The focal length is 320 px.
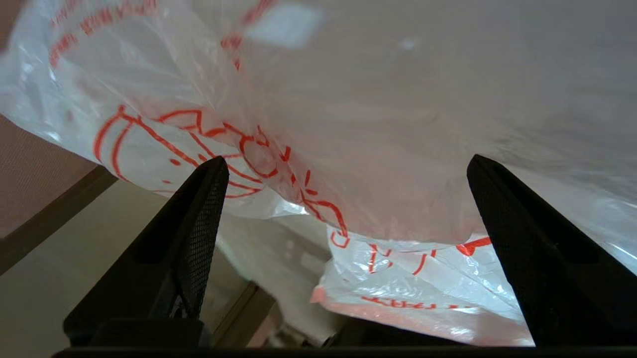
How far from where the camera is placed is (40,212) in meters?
0.262

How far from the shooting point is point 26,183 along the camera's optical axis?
0.245 meters

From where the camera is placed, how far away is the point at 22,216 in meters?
0.253

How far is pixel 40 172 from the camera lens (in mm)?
250

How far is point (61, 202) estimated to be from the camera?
0.894 ft

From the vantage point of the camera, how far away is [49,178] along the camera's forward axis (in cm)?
25.8

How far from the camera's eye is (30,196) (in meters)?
0.252

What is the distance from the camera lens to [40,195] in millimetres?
257

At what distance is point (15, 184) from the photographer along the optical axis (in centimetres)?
23.9

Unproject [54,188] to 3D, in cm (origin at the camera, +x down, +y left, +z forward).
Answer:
(0.4, 21.3, 26.4)
